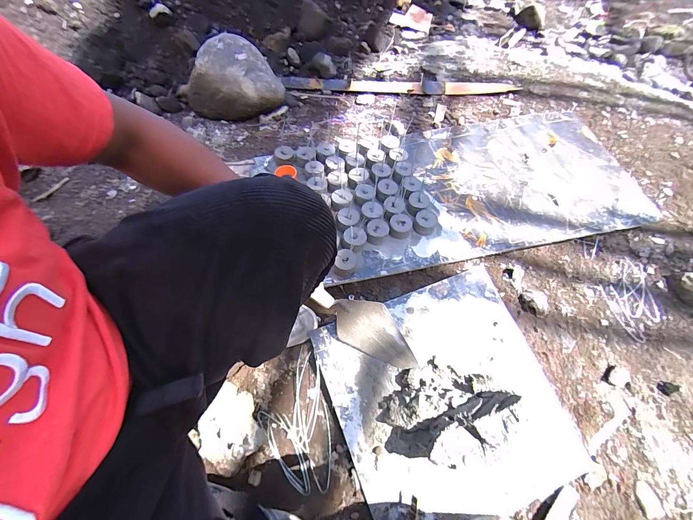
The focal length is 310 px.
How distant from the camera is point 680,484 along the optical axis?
60.1 centimetres

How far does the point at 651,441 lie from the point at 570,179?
639 mm

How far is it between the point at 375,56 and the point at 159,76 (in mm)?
804

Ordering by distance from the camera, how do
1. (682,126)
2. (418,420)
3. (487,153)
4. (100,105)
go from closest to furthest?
(100,105) → (418,420) → (487,153) → (682,126)

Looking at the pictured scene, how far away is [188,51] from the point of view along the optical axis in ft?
3.41

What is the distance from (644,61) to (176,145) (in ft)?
6.82

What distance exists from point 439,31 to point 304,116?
91.5cm

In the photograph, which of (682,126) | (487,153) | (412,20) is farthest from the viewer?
(412,20)

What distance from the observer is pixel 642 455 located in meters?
0.62

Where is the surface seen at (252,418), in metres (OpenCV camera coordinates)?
(-0.179, 0.301, 0.587)

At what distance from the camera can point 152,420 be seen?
0.31 meters

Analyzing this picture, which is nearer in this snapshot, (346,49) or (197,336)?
(197,336)

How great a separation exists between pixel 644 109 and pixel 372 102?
0.93 meters

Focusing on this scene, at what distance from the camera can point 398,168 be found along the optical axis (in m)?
0.83

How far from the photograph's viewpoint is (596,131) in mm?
985

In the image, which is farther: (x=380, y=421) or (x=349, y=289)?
(x=349, y=289)

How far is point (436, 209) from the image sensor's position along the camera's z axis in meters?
0.79

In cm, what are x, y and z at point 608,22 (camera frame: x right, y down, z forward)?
(139.5, -126.4, 164.3)

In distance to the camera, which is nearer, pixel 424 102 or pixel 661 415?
pixel 661 415

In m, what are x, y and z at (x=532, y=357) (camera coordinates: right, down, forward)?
(0.406, 0.213, 0.675)

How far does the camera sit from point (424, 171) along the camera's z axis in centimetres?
86.9

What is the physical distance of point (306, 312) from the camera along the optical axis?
2.203 ft

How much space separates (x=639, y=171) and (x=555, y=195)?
33.1cm
